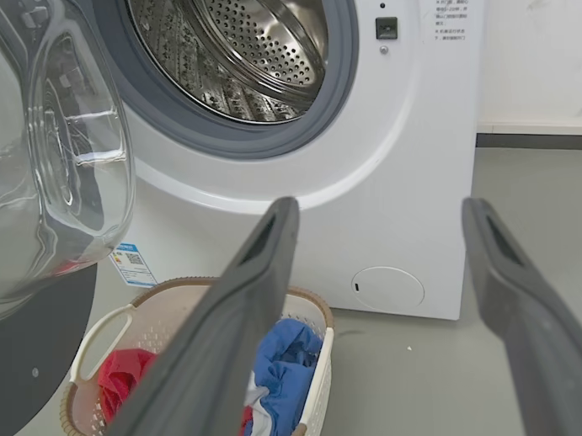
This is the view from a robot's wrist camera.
The spot at (513, 330) has a depth from the camera of 3.1 inches.
The depth of the spot at (199, 128) is 23.4 inches.
The z-distance from the camera to the spot at (471, 352) is 24.9 inches.
The depth of the spot at (371, 220) is 21.9 inches.
